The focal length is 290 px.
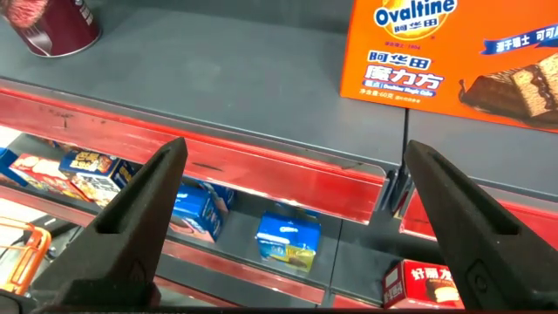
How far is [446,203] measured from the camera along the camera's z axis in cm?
9.1

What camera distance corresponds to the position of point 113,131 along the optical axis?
0.783 ft

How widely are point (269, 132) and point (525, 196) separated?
16.7 cm

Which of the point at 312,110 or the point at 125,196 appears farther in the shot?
the point at 312,110

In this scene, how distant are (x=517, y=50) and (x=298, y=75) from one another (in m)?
0.14

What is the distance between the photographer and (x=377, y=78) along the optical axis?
7.98 inches

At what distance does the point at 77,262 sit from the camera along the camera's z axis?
0.215 feet

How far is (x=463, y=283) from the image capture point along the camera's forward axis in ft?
0.28

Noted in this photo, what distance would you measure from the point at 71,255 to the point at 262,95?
0.604 ft

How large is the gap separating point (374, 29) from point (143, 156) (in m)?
0.21

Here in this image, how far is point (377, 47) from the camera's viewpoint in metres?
0.18

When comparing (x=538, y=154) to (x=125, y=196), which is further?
(x=538, y=154)

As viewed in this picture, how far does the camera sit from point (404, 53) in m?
0.18

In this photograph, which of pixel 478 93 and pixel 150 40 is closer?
pixel 478 93

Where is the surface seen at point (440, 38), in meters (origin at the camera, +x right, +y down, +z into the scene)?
(0.098, -0.070, 0.168)

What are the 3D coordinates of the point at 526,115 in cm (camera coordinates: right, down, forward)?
(17.0, -2.7, 19.1)

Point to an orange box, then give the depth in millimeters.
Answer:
[453, 60], 176 millimeters

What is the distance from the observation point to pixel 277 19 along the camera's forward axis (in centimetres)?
29.0
